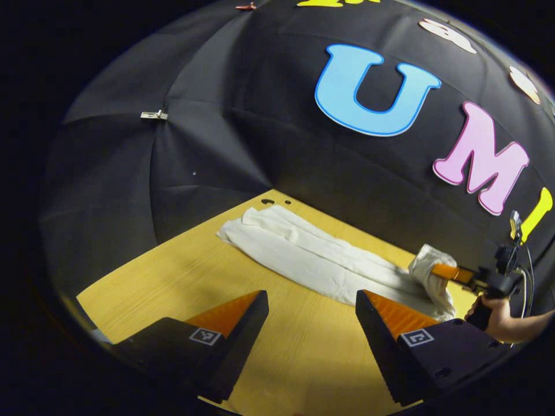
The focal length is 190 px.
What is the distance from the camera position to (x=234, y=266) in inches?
13.01

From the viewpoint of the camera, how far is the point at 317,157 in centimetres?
53.8

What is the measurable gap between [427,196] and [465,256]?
0.369m

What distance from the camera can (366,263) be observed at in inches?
16.62

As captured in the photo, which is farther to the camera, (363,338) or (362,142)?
(362,142)

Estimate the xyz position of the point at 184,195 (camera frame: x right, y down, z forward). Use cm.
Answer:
(-37.5, -5.9, 67.6)

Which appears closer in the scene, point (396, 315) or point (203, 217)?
point (396, 315)

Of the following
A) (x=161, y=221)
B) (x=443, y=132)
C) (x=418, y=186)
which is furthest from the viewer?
(x=161, y=221)

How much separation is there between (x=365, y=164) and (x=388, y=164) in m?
0.069

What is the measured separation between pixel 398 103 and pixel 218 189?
0.698 meters

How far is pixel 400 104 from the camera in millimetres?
327

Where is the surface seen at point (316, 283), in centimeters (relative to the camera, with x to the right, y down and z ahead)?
(7.2, 17.0, 33.3)

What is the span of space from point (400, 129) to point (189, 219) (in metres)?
0.824

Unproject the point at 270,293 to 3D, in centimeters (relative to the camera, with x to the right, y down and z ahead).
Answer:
(-1.8, 16.8, 29.2)

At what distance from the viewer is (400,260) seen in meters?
0.478

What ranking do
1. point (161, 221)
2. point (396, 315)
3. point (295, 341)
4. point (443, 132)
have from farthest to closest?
point (161, 221)
point (443, 132)
point (295, 341)
point (396, 315)

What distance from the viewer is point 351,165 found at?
49.3 cm

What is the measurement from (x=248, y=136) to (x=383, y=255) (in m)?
0.642

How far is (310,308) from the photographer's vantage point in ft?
0.902

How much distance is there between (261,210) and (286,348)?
43.0 cm

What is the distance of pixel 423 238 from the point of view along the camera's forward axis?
484 mm

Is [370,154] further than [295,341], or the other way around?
[370,154]

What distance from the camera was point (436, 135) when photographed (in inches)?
12.45
